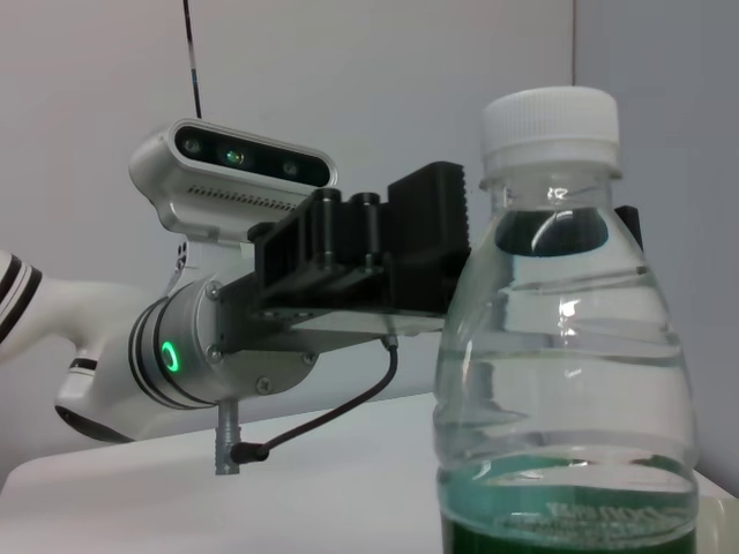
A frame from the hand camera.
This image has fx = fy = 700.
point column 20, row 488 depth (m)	0.643
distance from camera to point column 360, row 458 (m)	0.664
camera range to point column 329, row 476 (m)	0.635
